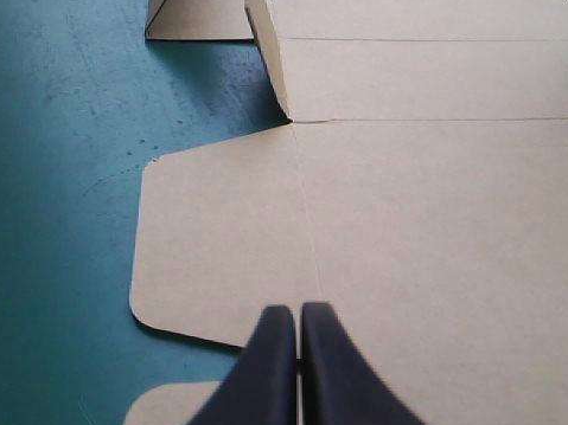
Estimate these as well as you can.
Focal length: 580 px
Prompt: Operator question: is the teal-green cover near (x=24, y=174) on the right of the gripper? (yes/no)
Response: no

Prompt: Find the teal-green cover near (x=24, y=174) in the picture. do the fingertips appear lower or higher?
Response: lower

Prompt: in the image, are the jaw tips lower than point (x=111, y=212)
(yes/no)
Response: yes

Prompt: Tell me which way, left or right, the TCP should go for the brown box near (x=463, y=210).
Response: right

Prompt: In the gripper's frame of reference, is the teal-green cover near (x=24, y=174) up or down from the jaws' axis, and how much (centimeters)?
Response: down 4.5 centimeters

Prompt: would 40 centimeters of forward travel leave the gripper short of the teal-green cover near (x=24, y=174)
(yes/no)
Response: no

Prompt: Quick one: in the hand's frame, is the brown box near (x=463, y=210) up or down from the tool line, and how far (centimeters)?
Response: down 6.7 centimeters

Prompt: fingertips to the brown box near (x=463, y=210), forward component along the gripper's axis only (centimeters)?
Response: 23.5 centimeters

